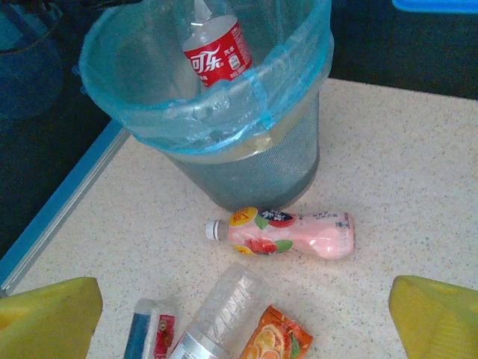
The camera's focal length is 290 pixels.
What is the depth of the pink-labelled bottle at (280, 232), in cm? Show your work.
True span ≈ 20.3 cm
Endpoints: (206, 228), (353, 236)
Span in the image = √((353 − 206)² + (236 − 228)²) = 147 px
Depth = focal length × true span / span in the image = 290 × 20.3 / 147 = 40.0 cm
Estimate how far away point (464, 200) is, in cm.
39.8
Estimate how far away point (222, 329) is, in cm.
37.5
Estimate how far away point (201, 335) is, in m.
0.357
